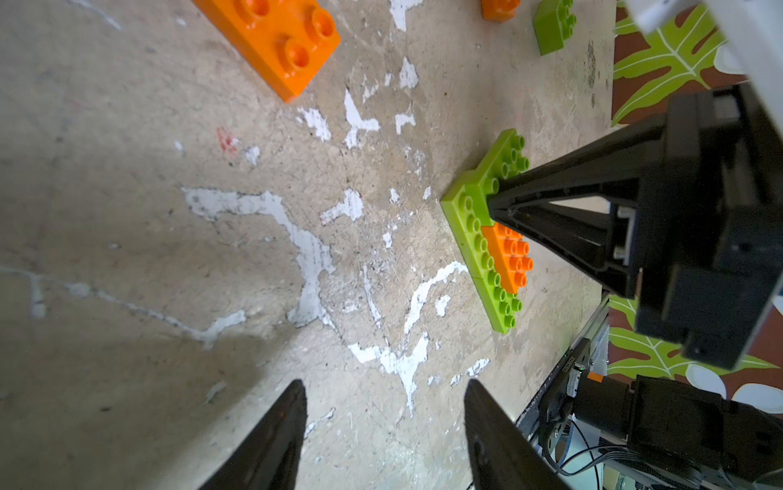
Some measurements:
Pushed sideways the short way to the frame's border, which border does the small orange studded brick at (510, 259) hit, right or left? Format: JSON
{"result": "right"}

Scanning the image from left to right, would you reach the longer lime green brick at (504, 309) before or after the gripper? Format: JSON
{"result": "after"}

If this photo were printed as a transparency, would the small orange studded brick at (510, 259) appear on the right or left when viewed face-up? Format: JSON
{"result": "right"}

